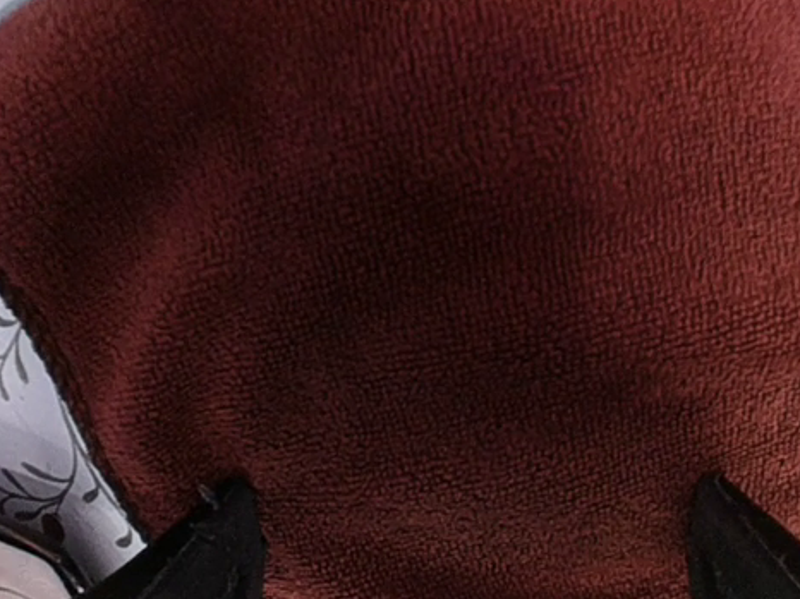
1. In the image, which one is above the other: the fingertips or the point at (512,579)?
The fingertips appear above the point at (512,579) in the image.
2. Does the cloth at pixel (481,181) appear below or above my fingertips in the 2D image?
In the 2D image, the cloth at pixel (481,181) is above the fingertips.
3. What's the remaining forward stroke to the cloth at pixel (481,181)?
Only counting the approach direction, the cloth at pixel (481,181) is forward of the fingertip plane by 13 mm.
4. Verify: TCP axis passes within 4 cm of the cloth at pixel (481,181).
No
